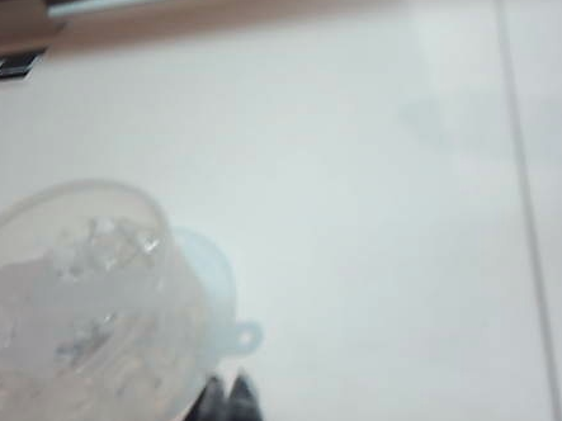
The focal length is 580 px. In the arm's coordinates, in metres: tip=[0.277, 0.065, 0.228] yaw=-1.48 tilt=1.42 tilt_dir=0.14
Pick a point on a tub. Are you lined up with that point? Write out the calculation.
Tub: at (61, 330)
Going straight down, the gripper lands: below the picture
Error right in the picture ≈ -0.168 m
Error up in the picture ≈ 0.131 m
Picture right, in the arm's axes = (cos(yaw), sin(yaw)) = (cos(-1.48), sin(-1.48)) = (0.091, -0.996)
Picture up, in the arm's axes = (-sin(yaw), cos(yaw)) = (0.996, 0.091)
Move = error right × picture right + error up × picture up = -0.168 × (0.091, -0.996) + 0.131 × (0.996, 0.091) = (0.115, 0.179) m
Target = tip + move = (0.277, 0.065) + (0.115, 0.179) = (0.392, 0.244) m
Length of the move = √(0.115² + 0.179²) = 0.213 m
Lined up (within 0.02 m)? 0.213 ≥ 0.02, so no
